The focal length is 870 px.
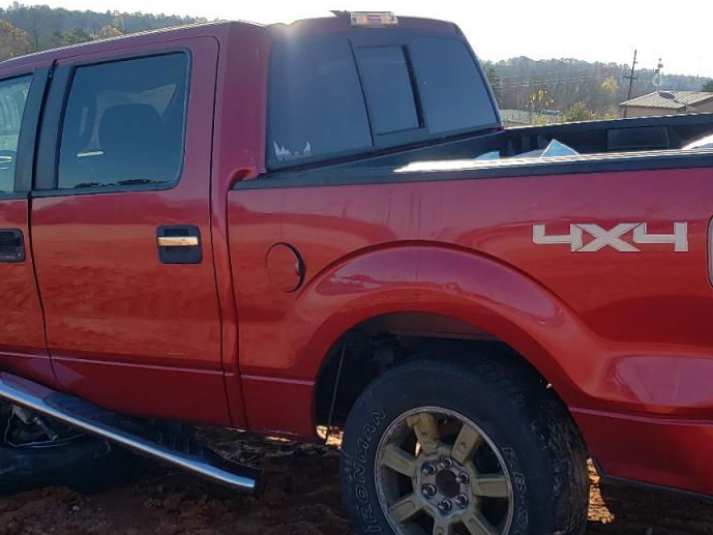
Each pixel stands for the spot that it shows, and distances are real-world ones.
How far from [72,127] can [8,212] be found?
19.5 inches

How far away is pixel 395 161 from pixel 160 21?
3082 inches

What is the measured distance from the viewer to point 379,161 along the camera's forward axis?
148 inches

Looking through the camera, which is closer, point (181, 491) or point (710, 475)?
point (710, 475)

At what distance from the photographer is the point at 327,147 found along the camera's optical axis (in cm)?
369

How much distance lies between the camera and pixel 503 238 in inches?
108

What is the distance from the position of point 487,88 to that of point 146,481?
2.84 meters

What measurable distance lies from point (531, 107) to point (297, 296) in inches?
1784

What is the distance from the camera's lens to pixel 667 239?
2437 mm

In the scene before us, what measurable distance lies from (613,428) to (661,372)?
26 centimetres

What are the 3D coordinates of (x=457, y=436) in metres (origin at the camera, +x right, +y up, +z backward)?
(0.35, -0.59, -3.00)

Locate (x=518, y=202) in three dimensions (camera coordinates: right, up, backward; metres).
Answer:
(0.51, 0.20, -2.71)

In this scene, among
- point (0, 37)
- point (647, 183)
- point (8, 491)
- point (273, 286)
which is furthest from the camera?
point (0, 37)

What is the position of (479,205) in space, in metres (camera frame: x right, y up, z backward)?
(0.39, 0.20, -2.78)

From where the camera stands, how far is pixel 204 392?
3.65 m

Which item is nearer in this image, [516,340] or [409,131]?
[516,340]

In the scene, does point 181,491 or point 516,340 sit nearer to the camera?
point 516,340

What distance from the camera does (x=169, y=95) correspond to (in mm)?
3633

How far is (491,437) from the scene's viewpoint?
2.83 meters

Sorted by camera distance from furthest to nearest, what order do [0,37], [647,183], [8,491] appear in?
[0,37] → [8,491] → [647,183]

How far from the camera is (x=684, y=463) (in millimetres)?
2585

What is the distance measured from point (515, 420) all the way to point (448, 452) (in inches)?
12.5

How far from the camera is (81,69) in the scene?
3945 millimetres
